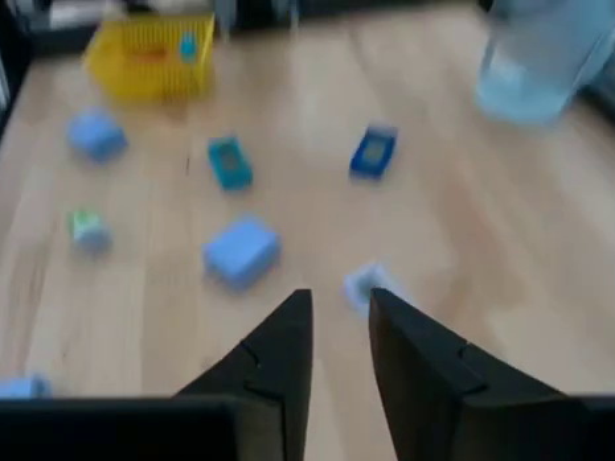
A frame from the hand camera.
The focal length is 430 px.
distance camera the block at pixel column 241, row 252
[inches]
About 14.5 inches from the camera.
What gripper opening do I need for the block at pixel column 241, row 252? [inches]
It measures about 2.4 inches.
